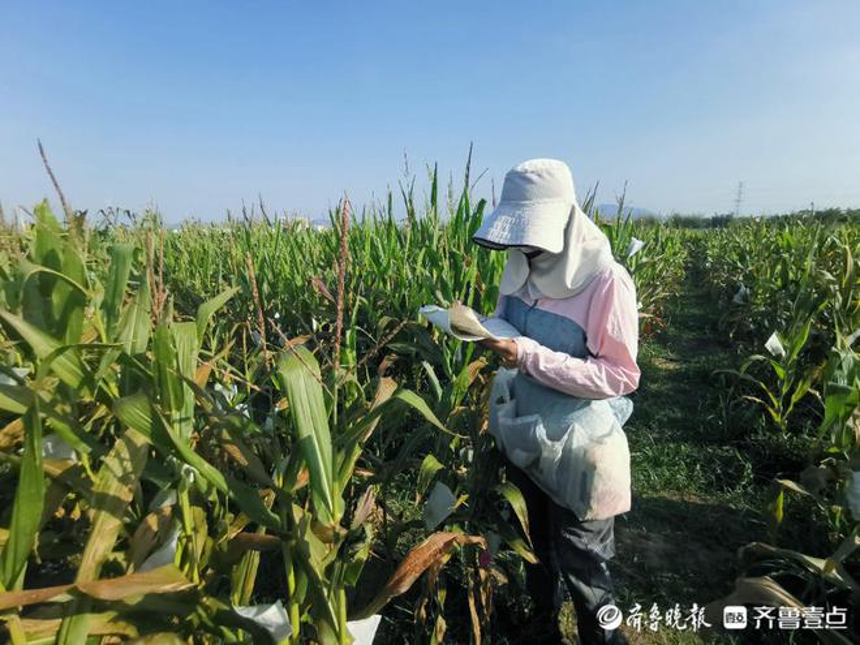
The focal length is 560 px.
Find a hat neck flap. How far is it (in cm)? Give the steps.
Pixel: (562, 263)
Endpoints: (499, 291), (607, 239)
Apparent size = √((607 - 499)² + (291 - 239)²) = 120 px
Real size ≈ 30.2 cm
Distance from the camera = focal length × real size / apparent size = 560 × 30.2 / 120 = 140.9 cm
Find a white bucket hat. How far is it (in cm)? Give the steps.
Pixel: (545, 229)
Endpoints: (516, 167), (572, 295)
Apparent size = √((572 - 516)² + (295 - 167)²) = 140 px
Real size ≈ 34.9 cm
Distance from the camera = focal length × real size / apparent size = 560 × 34.9 / 140 = 139.6 cm
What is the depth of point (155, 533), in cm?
103.9
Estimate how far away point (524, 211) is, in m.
1.404
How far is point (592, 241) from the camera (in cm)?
141.4
